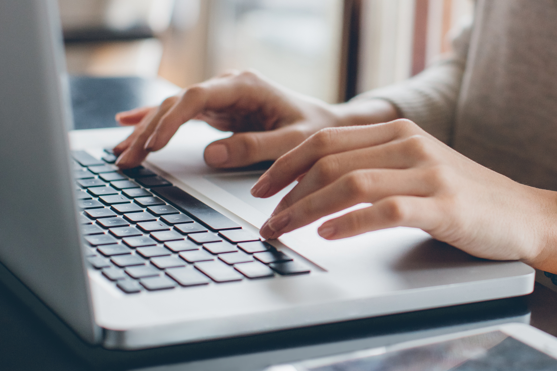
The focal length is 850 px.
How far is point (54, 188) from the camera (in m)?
0.423
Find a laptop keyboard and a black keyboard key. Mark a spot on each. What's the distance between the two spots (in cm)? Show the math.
Laptop keyboard: at (164, 233), depth ≈ 53.0 cm
Black keyboard key: at (195, 208), depth ≈ 58.0 cm
Gap across the image ≈ 2.1 cm
Depth gap = 58.0 − 53.0 = 5.0 cm
Straight-line distance = √(gap across the image² + depth gap²) = √(2.1² + 5.0²) = 5.4 cm
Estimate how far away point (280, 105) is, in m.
0.761
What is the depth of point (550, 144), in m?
0.838
